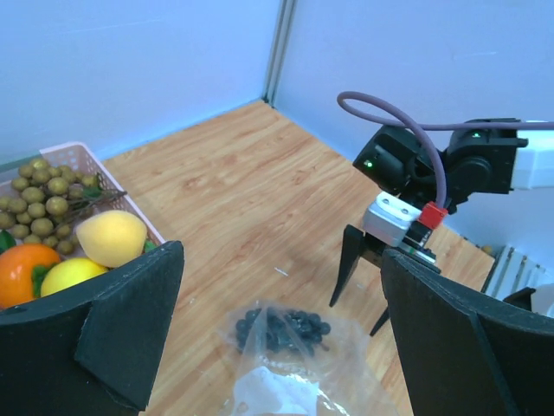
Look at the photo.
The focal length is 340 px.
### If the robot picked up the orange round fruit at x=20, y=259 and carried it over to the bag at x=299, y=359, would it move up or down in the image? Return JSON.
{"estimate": "down"}

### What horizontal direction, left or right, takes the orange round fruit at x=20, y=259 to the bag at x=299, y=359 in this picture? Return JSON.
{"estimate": "right"}

